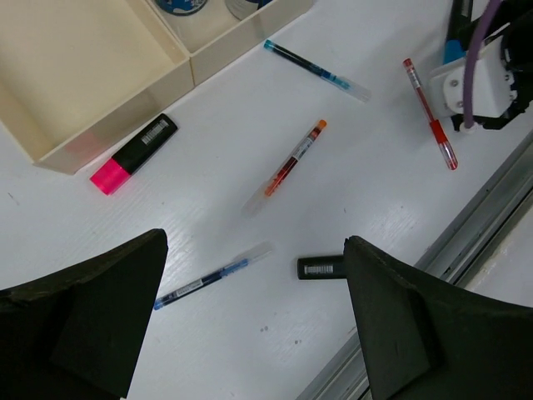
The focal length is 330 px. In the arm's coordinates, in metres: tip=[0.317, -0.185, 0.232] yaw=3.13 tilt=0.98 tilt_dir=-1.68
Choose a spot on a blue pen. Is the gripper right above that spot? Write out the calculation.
Blue pen: at (341, 82)
Going straight down, the gripper lands at: (234, 235)
Error right in the image ≈ 0.126 m
Error up in the image ≈ 0.182 m
Image right, in the arm's axes = (cos(yaw), sin(yaw)) = (cos(3.13), sin(3.13)) = (-1.000, 0.012)
Image up, in the arm's axes = (-sin(yaw), cos(yaw)) = (-0.012, -1.000)
Move = error right × image right + error up × image up = 0.126 × (-1.000, 0.012) + 0.182 × (-0.012, -1.000) = (-0.128, -0.180) m
Goal = tip + move = (0.317, -0.185) + (-0.128, -0.180) = (0.189, -0.365) m
Distance to move = √((-0.128)² + (-0.180)²) = 0.221 m
Lined up (within 0.02 m)? 0.221 ≥ 0.02, so no
